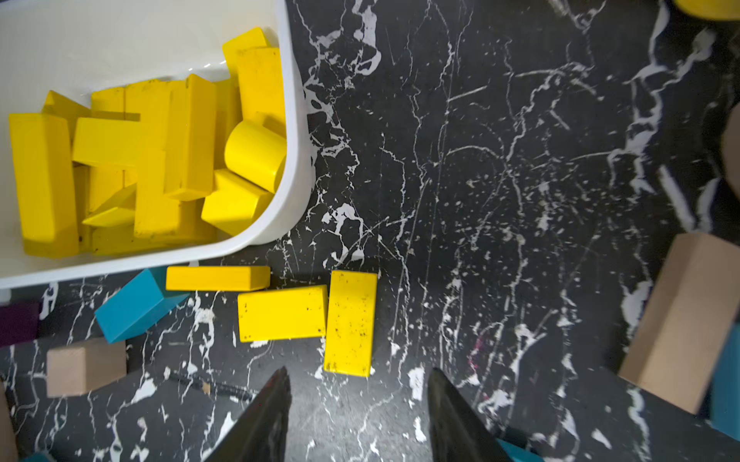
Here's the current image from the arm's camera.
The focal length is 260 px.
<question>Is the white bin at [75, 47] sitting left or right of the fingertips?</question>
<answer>Left</answer>
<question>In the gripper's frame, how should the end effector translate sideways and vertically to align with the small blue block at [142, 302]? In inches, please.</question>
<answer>5.8in to the left, 1.1in down</answer>
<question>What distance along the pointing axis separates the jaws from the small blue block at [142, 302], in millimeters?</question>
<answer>73mm</answer>
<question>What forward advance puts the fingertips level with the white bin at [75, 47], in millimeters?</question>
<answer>131mm</answer>
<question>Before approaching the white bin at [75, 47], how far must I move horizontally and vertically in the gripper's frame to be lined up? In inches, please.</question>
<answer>7.1in to the left, 4.5in up</answer>
